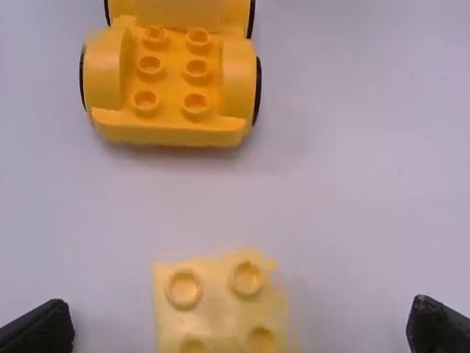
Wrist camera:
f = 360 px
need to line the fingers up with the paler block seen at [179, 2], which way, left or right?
Left.
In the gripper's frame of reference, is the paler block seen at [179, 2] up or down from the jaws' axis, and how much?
78 millimeters up.
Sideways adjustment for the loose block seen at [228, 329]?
3 millimeters to the left.
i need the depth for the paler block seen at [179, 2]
128 millimeters.
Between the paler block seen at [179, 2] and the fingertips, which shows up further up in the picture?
The paler block seen at [179, 2].
